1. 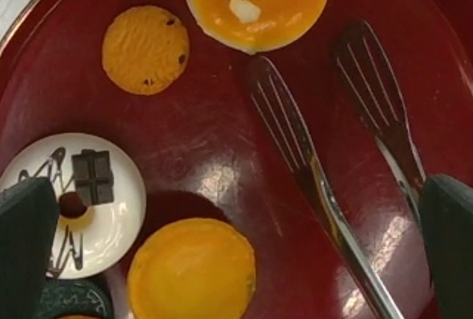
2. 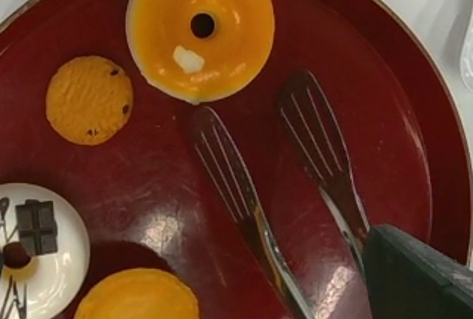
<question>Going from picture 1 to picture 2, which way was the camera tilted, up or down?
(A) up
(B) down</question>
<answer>(A) up</answer>
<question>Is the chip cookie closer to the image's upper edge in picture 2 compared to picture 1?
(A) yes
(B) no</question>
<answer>(B) no</answer>
